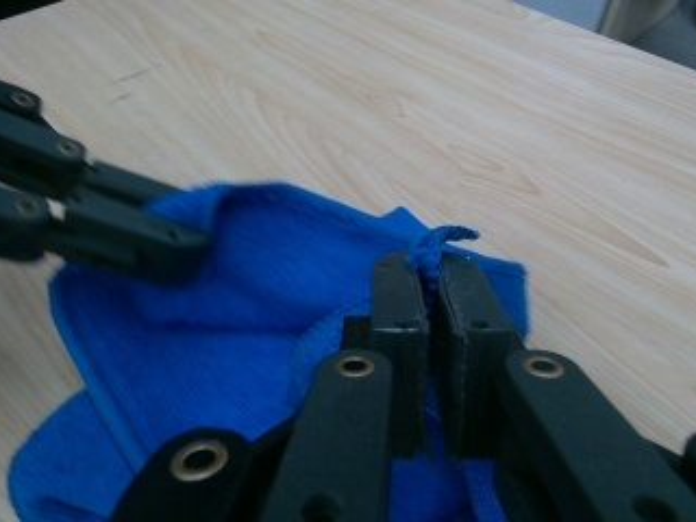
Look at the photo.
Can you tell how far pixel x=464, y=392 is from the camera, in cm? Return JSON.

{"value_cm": 7.5}

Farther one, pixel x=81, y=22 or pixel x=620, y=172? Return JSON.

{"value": "pixel x=81, y=22"}

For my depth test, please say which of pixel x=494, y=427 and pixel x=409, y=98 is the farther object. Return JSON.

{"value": "pixel x=409, y=98"}

